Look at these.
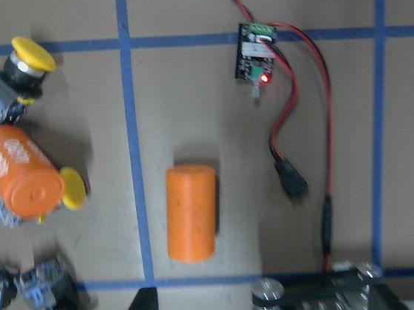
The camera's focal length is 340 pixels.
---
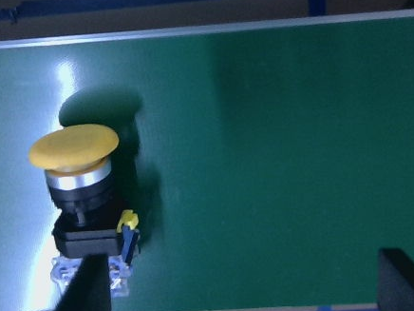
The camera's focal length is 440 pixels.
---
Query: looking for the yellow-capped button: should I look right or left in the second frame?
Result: left
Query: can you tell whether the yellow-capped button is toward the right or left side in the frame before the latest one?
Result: left
